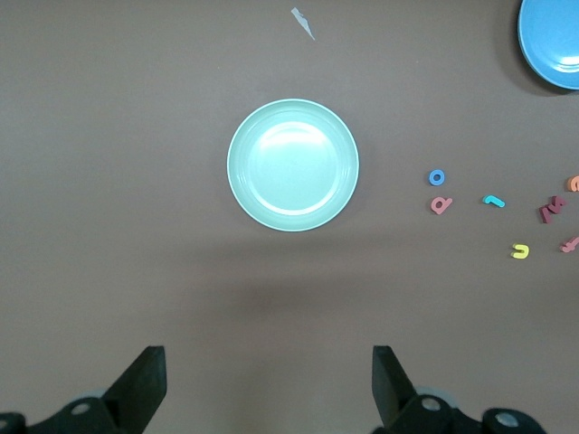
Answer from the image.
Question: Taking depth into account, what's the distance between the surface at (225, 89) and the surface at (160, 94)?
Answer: 10.0 centimetres

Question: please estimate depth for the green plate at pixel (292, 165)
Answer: 54.6 centimetres

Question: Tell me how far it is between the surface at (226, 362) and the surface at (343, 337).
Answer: 20.4 centimetres

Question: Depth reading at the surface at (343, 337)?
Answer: 59.6 centimetres

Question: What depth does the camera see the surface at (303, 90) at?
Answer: 53.6 centimetres

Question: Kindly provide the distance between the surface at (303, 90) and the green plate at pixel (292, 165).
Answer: 11.4 centimetres

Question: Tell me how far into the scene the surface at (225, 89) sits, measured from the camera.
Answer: 53.4 centimetres

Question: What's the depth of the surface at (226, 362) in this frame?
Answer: 60.0 centimetres

